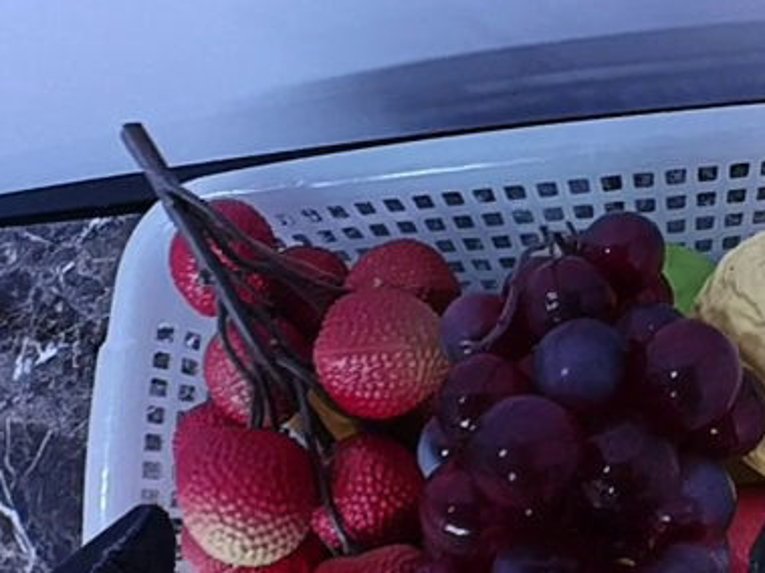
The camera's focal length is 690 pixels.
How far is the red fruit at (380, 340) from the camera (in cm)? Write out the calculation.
True size ≈ 3.5 cm
Opposite edges: (380, 289), (380, 418)
Size in the image = 418 - 289 = 129 px
Distance = focal length * true size / size in the image = 690 * 3.5 / 129 = 18.7 cm
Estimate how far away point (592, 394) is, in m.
0.122
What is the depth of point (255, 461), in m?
0.160
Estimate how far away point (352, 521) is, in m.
0.173
